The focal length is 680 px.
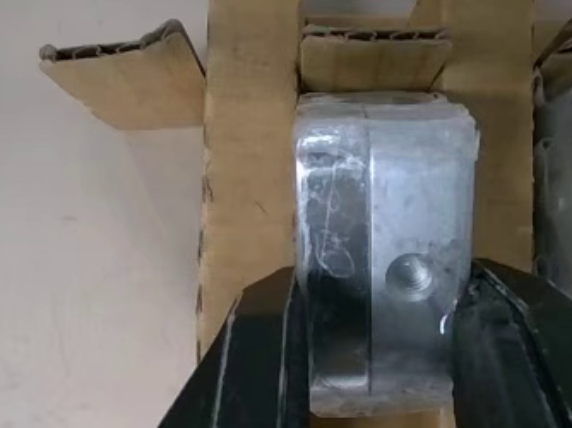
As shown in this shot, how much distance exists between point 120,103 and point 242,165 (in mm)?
28

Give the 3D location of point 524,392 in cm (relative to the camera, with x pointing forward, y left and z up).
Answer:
(6.5, -2.3, -1.8)

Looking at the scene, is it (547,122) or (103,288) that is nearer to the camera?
(547,122)

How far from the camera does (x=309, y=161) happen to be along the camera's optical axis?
90 mm

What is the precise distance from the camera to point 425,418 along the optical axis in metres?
0.120

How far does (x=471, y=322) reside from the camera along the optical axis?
8.2 cm

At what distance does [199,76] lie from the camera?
0.124 meters

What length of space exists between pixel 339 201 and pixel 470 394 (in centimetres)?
3.0

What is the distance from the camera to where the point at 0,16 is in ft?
0.502

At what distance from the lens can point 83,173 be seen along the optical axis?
150 millimetres

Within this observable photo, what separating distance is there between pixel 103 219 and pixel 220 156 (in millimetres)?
43

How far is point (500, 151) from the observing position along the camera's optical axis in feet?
0.392

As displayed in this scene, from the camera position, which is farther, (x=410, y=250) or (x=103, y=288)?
(x=103, y=288)

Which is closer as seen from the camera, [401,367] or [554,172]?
[401,367]

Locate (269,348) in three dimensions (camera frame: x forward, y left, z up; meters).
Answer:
(0.074, 0.002, -0.015)

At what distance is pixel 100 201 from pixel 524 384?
0.107 metres

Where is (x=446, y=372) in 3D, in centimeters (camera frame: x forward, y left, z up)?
(9.1, -2.2, -2.2)

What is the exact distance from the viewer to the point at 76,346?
5.91 inches

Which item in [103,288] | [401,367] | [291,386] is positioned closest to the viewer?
[291,386]

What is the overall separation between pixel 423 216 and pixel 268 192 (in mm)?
38

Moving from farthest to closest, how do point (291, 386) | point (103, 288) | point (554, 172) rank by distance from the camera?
point (103, 288) → point (554, 172) → point (291, 386)

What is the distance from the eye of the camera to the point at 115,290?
0.490 ft
